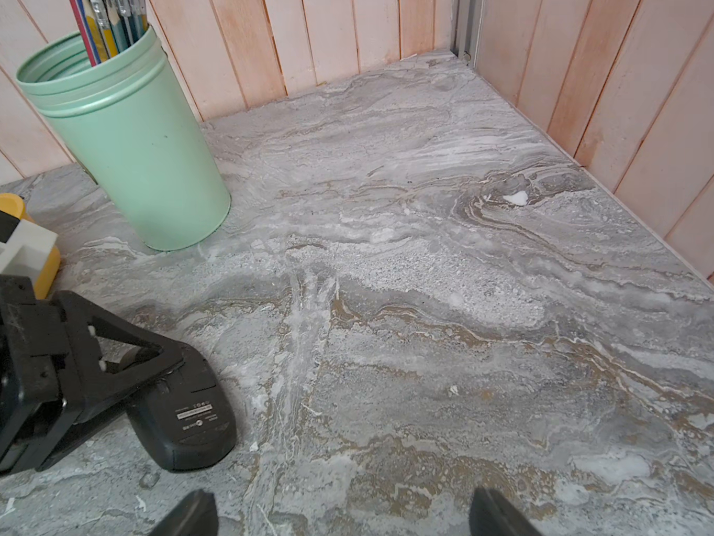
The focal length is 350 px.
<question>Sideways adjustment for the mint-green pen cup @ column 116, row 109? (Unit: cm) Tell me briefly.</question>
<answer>For the mint-green pen cup: 18.0 cm left.</answer>
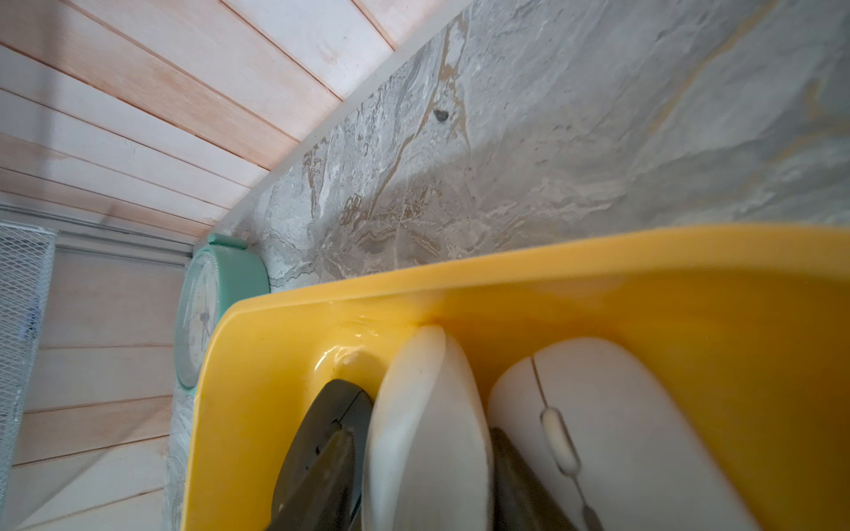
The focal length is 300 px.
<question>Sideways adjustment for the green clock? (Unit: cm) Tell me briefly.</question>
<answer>For the green clock: 15.2 cm left.</answer>
